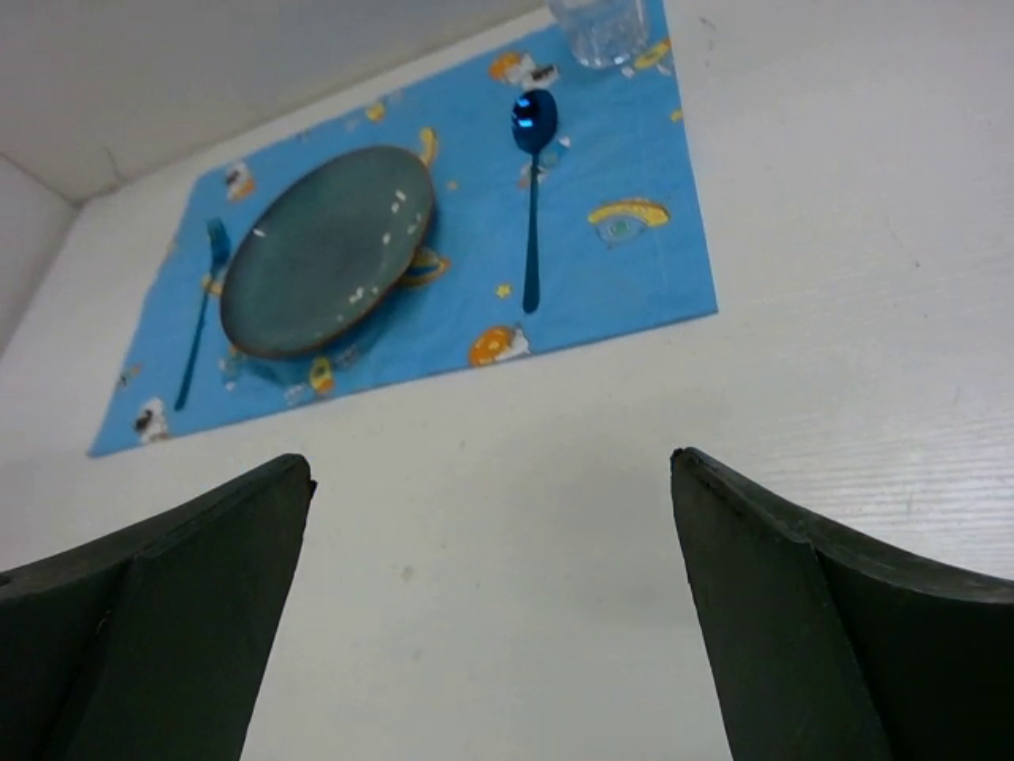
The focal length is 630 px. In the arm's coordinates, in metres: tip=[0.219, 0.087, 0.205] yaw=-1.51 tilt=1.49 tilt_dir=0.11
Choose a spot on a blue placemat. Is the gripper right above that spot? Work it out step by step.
Blue placemat: pixel (621, 233)
Spot straight below the gripper: (678, 633)
Gap right in the image ≈ 0.004 m
Gap up in the image ≈ 0.250 m
Image right, in the arm's axes = (cos(yaw), sin(yaw)) = (cos(-1.51), sin(-1.51)) = (0.061, -0.998)
Image up, in the arm's axes = (-sin(yaw), cos(yaw)) = (0.998, 0.061)
Move = gap right × image right + gap up × image up = 0.004 × (0.061, -0.998) + 0.250 × (0.998, 0.061) = (0.250, 0.011) m
Goal = tip + move = (0.219, 0.087) + (0.250, 0.011) = (0.469, 0.098) m
Distance to move = √(0.250² + 0.011²) = 0.250 m
Lined up (within 0.02 m)? 0.250 ≥ 0.02, so no
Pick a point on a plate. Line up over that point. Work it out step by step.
Plate: pixel (339, 237)
Spot straight below the gripper: (678, 633)
Gap right in the image ≈ -0.233 m
Gap up in the image ≈ 0.344 m
Image right, in the arm's axes = (cos(yaw), sin(yaw)) = (cos(-1.51), sin(-1.51)) = (0.061, -0.998)
Image up, in the arm's axes = (-sin(yaw), cos(yaw)) = (0.998, 0.061)
Move = gap right × image right + gap up × image up = -0.233 × (0.061, -0.998) + 0.344 × (0.998, 0.061) = (0.329, 0.254) m
Goal = tip + move = (0.219, 0.087) + (0.329, 0.254) = (0.548, 0.341) m
Distance to move = √(0.329² + 0.254²) = 0.416 m
Already lined up (within 0.02 m)? 0.416 ≥ 0.02, so no
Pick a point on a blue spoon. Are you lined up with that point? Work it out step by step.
Blue spoon: pixel (533, 118)
Spot straight below the gripper: (678, 633)
Gap right in the image ≈ -0.045 m
Gap up in the image ≈ 0.379 m
Image right, in the arm's axes = (cos(yaw), sin(yaw)) = (cos(-1.51), sin(-1.51)) = (0.061, -0.998)
Image up, in the arm's axes = (-sin(yaw), cos(yaw)) = (0.998, 0.061)
Move = gap right × image right + gap up × image up = -0.045 × (0.061, -0.998) + 0.379 × (0.998, 0.061) = (0.375, 0.068) m
Goal = tip + move = (0.219, 0.087) + (0.375, 0.068) = (0.594, 0.155) m
Distance to move = √(0.375² + 0.068²) = 0.381 m
Lined up (within 0.02 m)? 0.381 ≥ 0.02, so no
